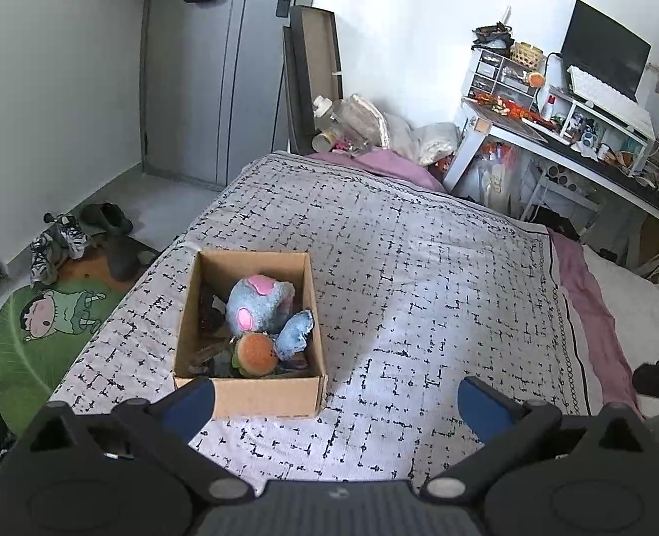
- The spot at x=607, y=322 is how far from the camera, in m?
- ~0.613 m
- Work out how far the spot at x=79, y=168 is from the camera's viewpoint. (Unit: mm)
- ~1290 mm
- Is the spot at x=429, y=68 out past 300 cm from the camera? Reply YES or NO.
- NO
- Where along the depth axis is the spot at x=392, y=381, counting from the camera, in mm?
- ~473 mm
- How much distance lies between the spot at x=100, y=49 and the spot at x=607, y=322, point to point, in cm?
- ~189.8 cm
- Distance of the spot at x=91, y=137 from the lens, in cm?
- ~129.7 cm
